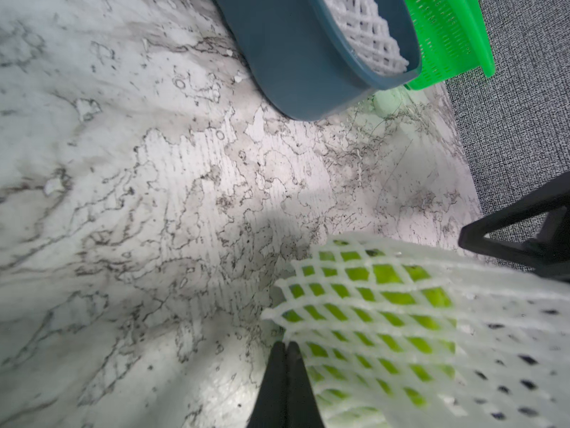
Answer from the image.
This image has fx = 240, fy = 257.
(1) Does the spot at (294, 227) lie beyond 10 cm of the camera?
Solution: yes
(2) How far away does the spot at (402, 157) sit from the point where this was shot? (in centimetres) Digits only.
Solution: 30.2
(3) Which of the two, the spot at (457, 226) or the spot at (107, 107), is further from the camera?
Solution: spot at (457, 226)
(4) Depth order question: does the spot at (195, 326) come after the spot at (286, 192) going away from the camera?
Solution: no
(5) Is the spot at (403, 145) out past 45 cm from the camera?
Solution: no
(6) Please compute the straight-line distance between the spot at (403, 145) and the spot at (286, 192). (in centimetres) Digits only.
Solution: 23.0
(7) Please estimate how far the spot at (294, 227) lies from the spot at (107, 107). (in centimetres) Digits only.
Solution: 11.0
